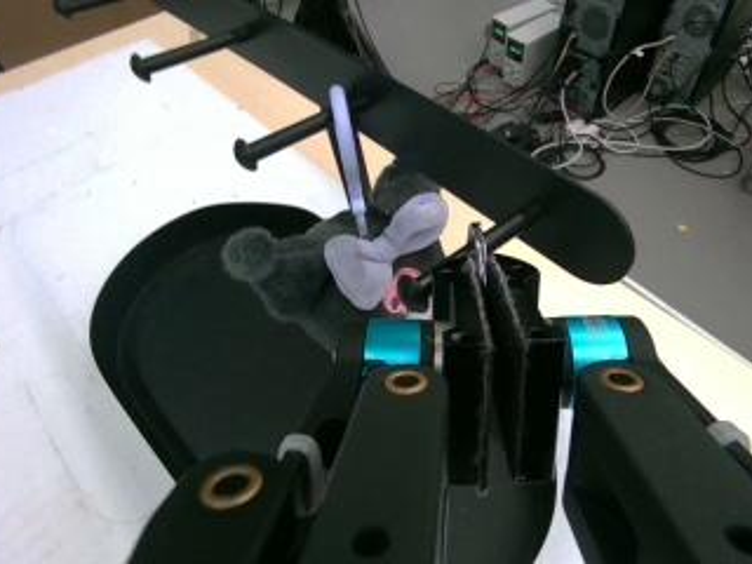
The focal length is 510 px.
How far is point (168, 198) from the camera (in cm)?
39.7
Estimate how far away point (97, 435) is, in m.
0.283
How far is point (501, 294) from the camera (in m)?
0.092
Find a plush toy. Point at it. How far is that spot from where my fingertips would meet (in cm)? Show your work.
Where the fingertips would meet: pixel (467, 311), depth ≈ 11.2 cm
Plush toy: pixel (323, 273), depth ≈ 17.3 cm
Ahead = object depth - fingertip depth = 17.3 - 11.2 = 6.1 cm
Right of the fingertips ≈ -4.4 cm
Down from the fingertips ≈ -0.9 cm
Distance = √(ahead² + right² + down²) = √(6.1² + (-4.4)² + (-0.9)²) = 7.6 cm
